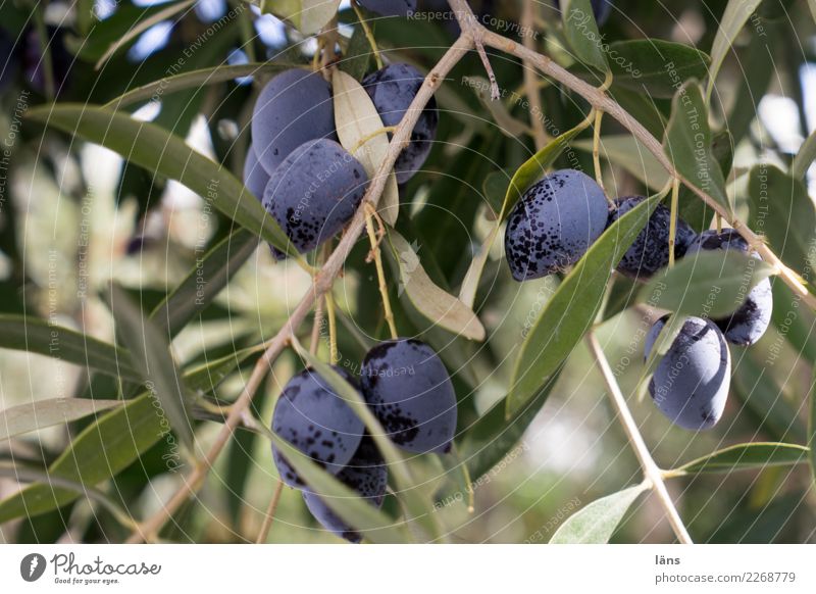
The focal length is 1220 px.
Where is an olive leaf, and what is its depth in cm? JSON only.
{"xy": [364, 136], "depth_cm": 23.9}
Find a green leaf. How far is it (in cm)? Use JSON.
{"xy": [165, 160], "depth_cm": 21.8}
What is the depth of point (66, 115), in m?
0.198
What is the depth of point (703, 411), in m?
0.237
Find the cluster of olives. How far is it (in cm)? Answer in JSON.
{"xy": [699, 341], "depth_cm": 22.8}
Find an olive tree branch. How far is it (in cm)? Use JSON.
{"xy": [314, 291], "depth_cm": 22.7}
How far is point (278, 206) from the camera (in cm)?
23.0
